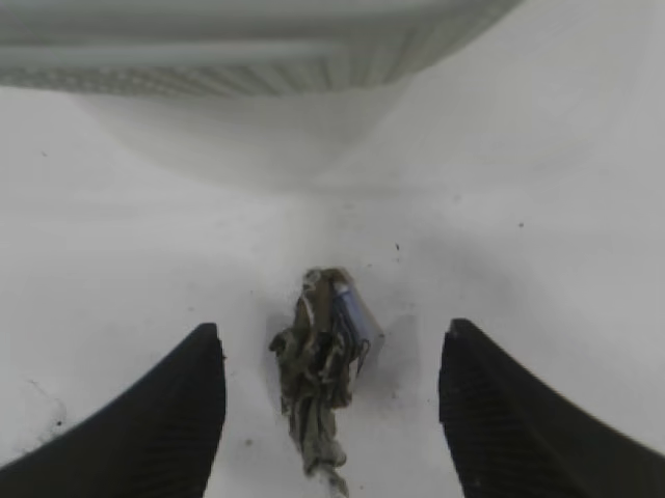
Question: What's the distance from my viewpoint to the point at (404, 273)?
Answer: Roughly 0.140 m.

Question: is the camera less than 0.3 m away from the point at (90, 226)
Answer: yes

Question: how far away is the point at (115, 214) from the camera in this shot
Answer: About 0.145 m.

